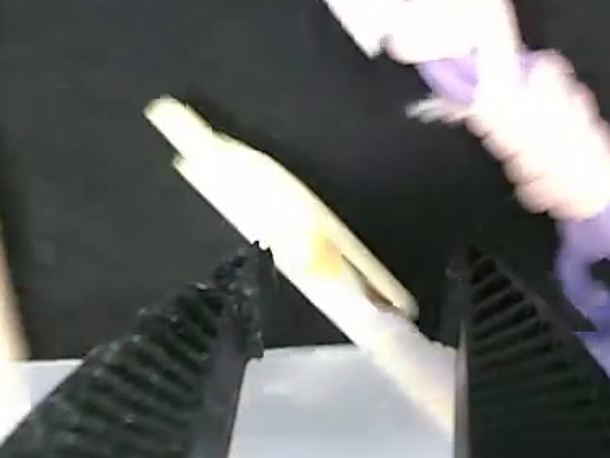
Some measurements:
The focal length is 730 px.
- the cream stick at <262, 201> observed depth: 0.131 meters.
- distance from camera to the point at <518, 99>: 0.112 meters.
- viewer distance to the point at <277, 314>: 0.148 meters.
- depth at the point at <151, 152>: 0.133 meters.
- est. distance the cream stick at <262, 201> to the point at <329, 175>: 0.013 meters.
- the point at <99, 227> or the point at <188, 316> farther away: The point at <99, 227>.
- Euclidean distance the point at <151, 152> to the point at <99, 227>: 0.020 meters.
